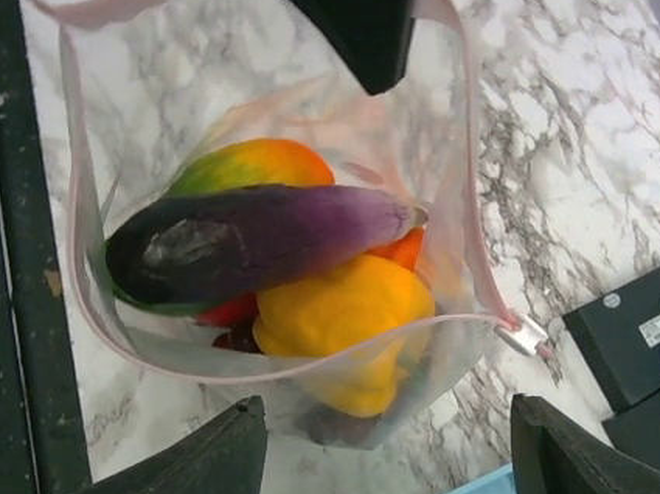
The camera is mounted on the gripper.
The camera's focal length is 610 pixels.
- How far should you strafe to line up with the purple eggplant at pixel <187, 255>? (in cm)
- 7.7 centimetres to the left
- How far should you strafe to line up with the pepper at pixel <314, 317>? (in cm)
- 3.9 centimetres to the left
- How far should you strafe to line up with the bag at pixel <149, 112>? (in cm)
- 20.8 centimetres to the left
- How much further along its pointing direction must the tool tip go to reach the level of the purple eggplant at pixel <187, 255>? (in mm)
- about 82 millimetres
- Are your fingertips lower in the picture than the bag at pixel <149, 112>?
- yes
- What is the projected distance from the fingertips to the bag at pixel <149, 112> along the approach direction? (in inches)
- about 14.7 inches
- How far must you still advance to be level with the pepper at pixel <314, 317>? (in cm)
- about 10.0 centimetres
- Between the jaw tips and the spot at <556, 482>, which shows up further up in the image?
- the jaw tips
